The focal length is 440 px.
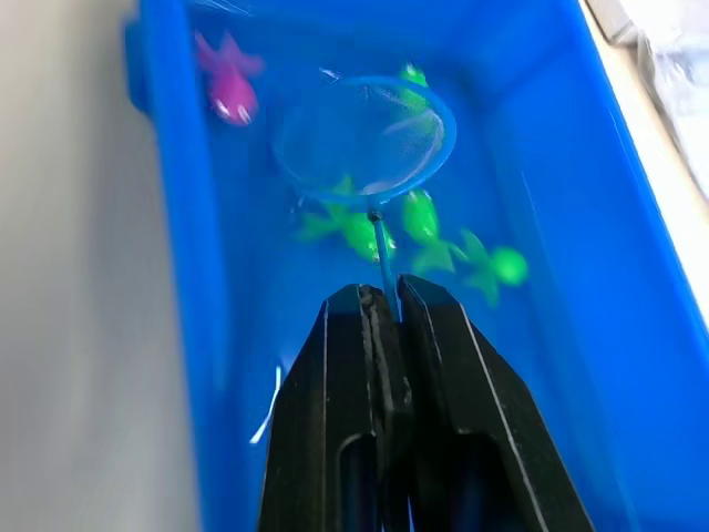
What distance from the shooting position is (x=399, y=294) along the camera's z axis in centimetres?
8.6

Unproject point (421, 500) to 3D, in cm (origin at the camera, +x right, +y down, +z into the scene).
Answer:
(0.9, 3.3, 6.1)

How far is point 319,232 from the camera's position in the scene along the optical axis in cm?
17.6

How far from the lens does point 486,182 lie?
22.7 cm

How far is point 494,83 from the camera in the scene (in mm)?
233

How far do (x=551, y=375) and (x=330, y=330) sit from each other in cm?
16.8

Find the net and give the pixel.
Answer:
(365, 126)

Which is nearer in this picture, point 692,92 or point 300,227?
point 300,227

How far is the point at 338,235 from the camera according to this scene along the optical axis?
7.04 inches

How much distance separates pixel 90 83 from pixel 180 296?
0.338 ft

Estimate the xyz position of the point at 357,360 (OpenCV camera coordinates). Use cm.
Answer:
(0.0, 1.4, 6.4)

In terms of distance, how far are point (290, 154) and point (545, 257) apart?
5.24 inches

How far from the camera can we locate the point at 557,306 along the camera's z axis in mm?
206

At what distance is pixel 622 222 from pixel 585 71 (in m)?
0.071

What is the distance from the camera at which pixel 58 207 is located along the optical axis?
0.449 feet

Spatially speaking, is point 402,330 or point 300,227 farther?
point 300,227

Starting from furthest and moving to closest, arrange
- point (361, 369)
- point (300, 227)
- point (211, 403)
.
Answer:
point (300, 227) → point (211, 403) → point (361, 369)

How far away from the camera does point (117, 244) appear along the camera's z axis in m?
0.139
